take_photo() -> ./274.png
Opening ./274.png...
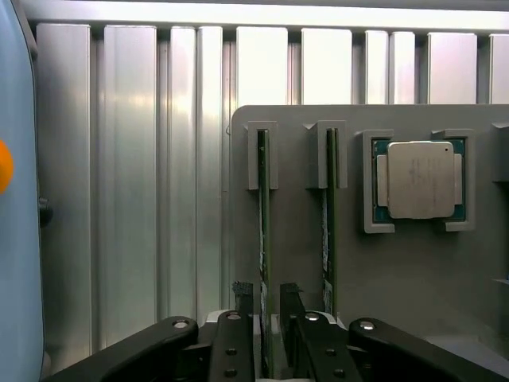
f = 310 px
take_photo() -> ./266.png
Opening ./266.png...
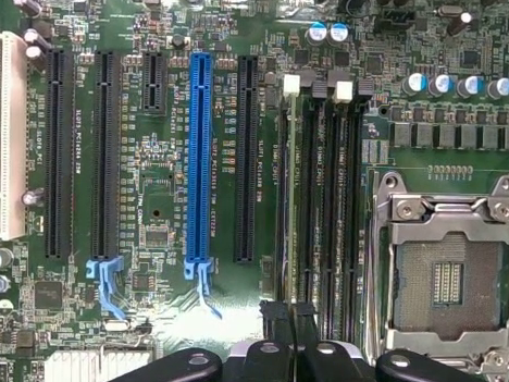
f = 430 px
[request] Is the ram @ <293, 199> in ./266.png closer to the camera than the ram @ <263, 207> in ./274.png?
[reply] No
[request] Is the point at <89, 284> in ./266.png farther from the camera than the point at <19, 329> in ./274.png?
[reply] Yes
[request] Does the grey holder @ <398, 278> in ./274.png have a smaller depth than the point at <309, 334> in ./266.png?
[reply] No
